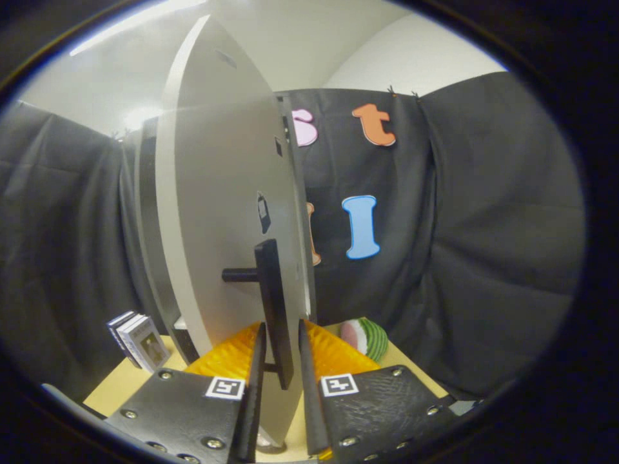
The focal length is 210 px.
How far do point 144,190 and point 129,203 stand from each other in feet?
2.118

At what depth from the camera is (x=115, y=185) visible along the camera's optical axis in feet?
2.307

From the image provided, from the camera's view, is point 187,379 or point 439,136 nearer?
point 187,379

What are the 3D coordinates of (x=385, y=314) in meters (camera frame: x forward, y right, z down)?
(0.911, 0.381, 0.452)

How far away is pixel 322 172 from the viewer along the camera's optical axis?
82.9 cm

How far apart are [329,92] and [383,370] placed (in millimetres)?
1125

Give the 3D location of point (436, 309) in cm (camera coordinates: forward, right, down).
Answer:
(83.9, 64.3, 41.7)

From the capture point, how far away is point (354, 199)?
84.2 cm

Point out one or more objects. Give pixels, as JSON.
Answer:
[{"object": "pale grey cabinet door", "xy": [226, 212]}]

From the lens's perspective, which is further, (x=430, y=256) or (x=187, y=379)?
(x=430, y=256)

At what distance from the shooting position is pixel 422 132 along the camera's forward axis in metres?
0.799

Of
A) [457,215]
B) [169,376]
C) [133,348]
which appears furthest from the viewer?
[457,215]

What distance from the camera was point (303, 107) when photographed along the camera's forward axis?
2.665 ft

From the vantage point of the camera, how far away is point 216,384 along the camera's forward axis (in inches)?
2.24

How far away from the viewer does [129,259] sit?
749 millimetres

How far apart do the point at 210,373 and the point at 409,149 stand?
103.3 cm

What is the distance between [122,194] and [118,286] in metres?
0.528

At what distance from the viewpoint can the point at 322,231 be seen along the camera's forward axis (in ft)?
2.802
